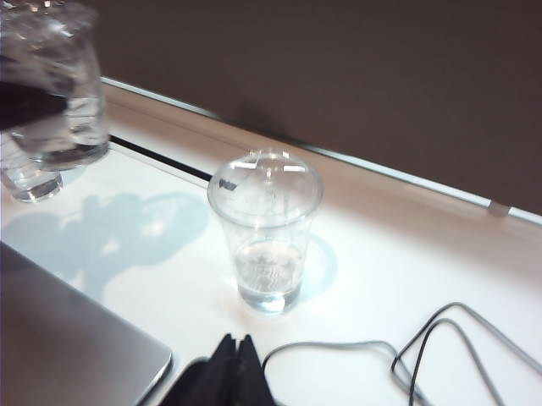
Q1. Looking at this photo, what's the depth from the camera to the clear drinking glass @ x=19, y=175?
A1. About 49.2cm

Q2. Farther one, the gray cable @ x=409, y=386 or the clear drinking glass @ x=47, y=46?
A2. The gray cable

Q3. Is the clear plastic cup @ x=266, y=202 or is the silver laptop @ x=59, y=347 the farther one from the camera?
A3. The silver laptop

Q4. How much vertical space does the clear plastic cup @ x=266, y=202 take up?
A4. About 15.2cm

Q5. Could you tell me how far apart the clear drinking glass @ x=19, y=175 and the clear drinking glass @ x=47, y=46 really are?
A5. About 31.6cm

